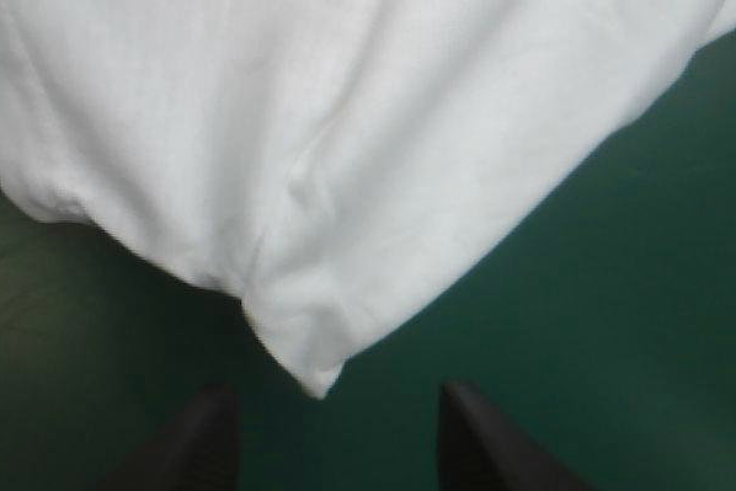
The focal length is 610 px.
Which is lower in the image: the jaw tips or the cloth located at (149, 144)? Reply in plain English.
The jaw tips are lower in the image.

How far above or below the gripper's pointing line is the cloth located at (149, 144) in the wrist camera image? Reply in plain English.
To bring the jaws onto the cloth vertically in the wrist view, the gripper should travel 4.7 centimetres up.

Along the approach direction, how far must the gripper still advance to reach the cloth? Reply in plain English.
The fingertips would draw level with the cloth after a forward move of 4.8 centimetres.

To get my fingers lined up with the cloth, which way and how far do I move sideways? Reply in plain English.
To be in line with the cloth, the fingertips should slide 4.7 centimetres to the left.

